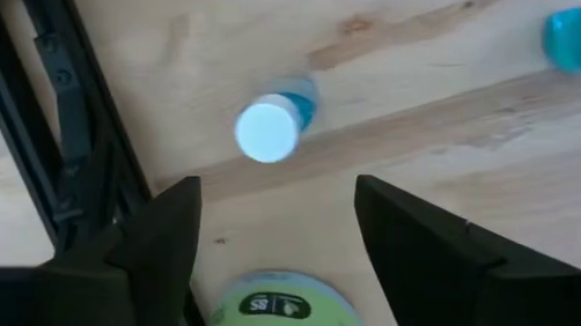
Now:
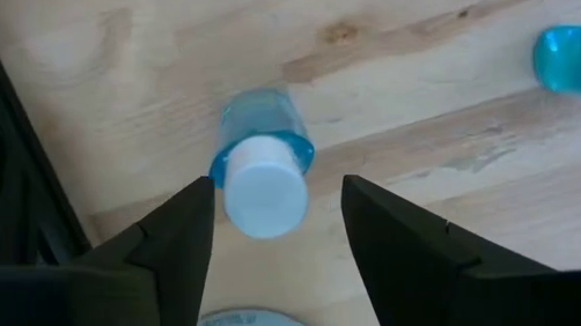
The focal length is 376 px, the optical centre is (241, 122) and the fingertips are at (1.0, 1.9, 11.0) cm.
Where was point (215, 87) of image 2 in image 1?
[253, 75]
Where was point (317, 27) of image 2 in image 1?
[335, 22]
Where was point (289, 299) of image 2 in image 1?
[318, 263]
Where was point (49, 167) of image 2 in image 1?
[127, 139]
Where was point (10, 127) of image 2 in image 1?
[102, 105]
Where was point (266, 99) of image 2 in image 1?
[291, 81]
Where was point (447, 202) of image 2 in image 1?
[467, 180]
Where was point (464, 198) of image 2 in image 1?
[484, 175]
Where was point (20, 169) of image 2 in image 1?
[106, 141]
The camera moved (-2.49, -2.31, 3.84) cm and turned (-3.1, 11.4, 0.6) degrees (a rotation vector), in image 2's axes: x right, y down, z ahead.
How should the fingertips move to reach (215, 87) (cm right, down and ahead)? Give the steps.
Match in image 1: (253, 75)
Lens distortion: small
With the camera's turn undone = (253, 75) rotated by (3.1, -11.4, -0.6) degrees = (177, 54)
Disparity in x = 177 − 215 = -38 px
Pixels from centre = 177 − 241 = -64 px
Depth = (focal length × move right − pixels from centre × move ahead) / disparity = (376 × (-2.49) − (-64) × 3.84) / (-38) = (-936.24 − (-245.76)) / (-38) = -690.48 / (-38) = 18.2 cm
Right of the camera = (x − centre x) × depth / focal length = (215 − 241) × 18.2 / 376 = -1.3 cm
Down from the camera = (y − centre y) × depth / focal length = (87 − 122) × 18.2 / 376 = -1.7 cm
From the fingertips = (right, down, depth) − fingertips = (-1.3, -1.7, 18.2) − (1.0, 1.9, 11.0) = (-2.3, -3.6, 7.2) cm
Would closing now pinch that exact spot? no
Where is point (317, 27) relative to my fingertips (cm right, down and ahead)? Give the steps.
Match in image 1: (335, 22)
Lens distortion: small
With the camera's turn undone = (335, 22) rotated by (3.1, -11.4, -0.6) degrees = (258, 2)
Disparity in x = 258 − 317 = -59 px
Pixels from centre = 258 − 241 = 17 px
Depth = (focal length × move right − pixels from centre × move ahead) / disparity = (376 × (-2.49) − 17 × 3.84) / (-59) = (-936.24 − 65.28) / (-59) = -1001.52 / (-59) = 17.0 cm
Right of the camera = (x − centre x) × depth / focal length = (317 − 241) × 17.0 / 376 = 3.4 cm
Down from the camera = (y − centre y) × depth / focal length = (27 − 122) × 17.0 / 376 = -4.3 cm
From the fingertips = (right, down, depth) − fingertips = (3.4, -4.3, 17.0) − (1.0, 1.9, 11.0) = (2.4, -6.2, 6.0) cm
Would closing now pinch that exact spot? no
